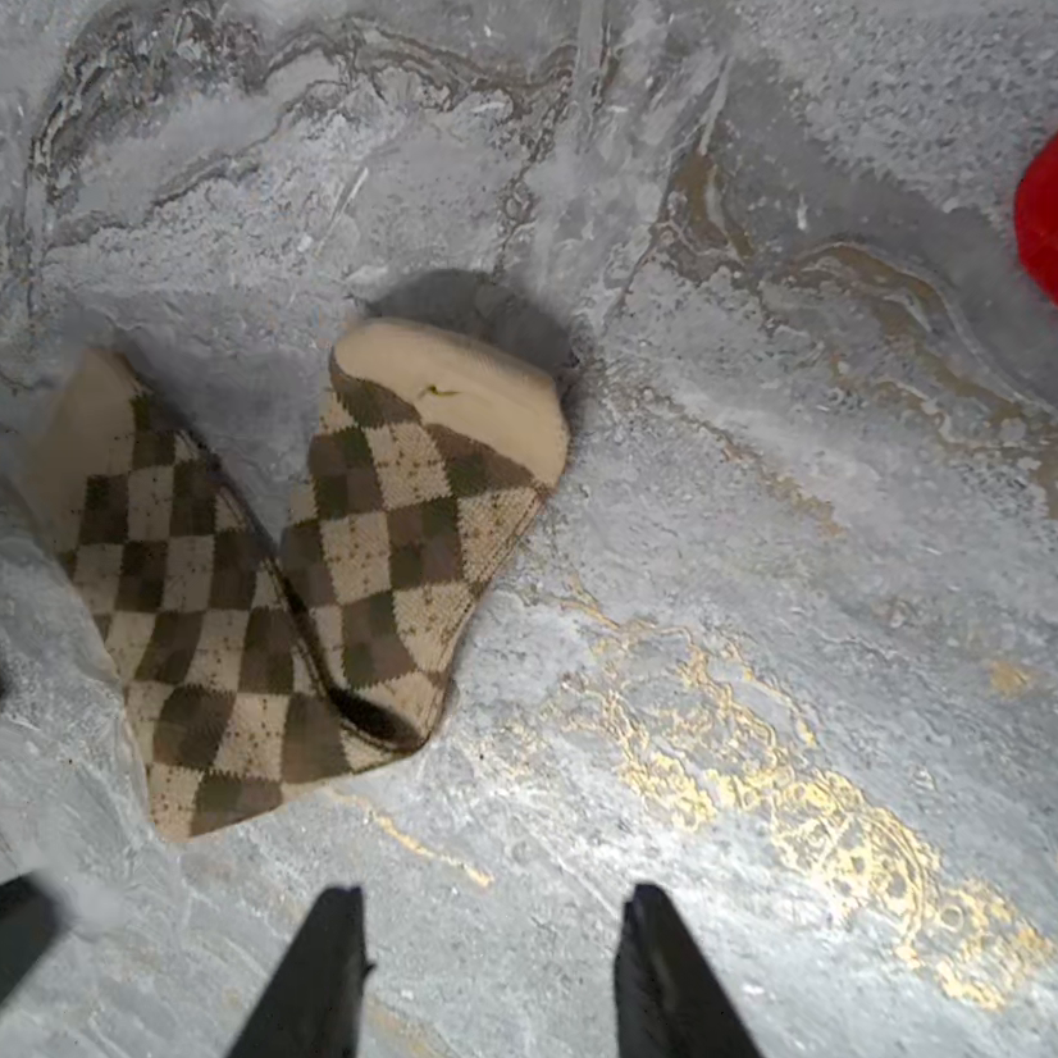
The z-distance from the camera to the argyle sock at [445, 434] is 0.244 m.
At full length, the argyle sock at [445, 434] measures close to 0.100 m.
